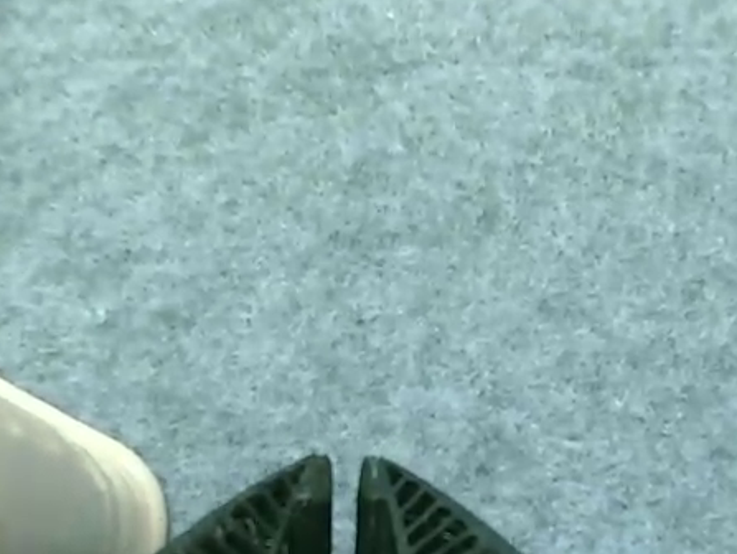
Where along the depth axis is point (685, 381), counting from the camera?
15.3cm
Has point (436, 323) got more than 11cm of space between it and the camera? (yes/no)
Yes
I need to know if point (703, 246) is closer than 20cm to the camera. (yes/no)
Yes
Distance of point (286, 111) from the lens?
15.3cm
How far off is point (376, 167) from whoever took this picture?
15.3cm
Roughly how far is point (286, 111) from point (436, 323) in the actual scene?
5.3cm
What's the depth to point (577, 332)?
15.2cm
